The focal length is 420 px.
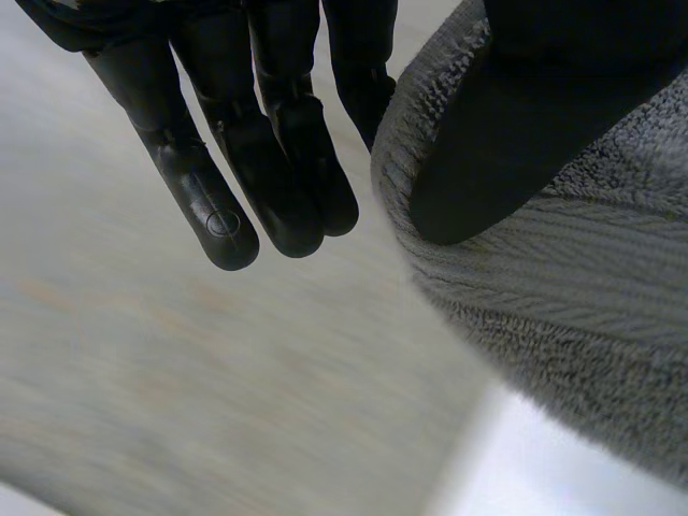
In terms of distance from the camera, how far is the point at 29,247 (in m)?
0.542

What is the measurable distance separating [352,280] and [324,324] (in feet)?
0.230

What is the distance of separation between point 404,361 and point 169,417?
0.318 m

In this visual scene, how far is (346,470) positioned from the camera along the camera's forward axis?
0.560m

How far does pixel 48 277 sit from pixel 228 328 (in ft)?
0.787

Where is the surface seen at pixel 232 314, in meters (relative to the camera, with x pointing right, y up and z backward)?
(-0.149, -0.070, -0.558)

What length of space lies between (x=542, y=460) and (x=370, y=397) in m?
0.219

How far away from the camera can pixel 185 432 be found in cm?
54.6

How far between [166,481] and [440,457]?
36.3 centimetres

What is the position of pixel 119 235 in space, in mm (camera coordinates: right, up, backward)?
(-296, 34, -552)

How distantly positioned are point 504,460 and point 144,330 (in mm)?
474

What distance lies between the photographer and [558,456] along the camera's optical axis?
0.412m

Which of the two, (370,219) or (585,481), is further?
(370,219)

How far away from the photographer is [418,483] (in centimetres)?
56.8

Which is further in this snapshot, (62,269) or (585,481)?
(62,269)

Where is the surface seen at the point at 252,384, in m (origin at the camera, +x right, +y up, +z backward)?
(-0.123, -0.162, -0.556)

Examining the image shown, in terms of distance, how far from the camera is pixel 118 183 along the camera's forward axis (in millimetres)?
555

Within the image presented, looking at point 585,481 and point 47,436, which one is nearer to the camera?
point 585,481

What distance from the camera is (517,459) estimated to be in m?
0.470

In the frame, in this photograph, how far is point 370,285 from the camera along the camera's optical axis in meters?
0.575

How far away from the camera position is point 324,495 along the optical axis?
55.6 cm
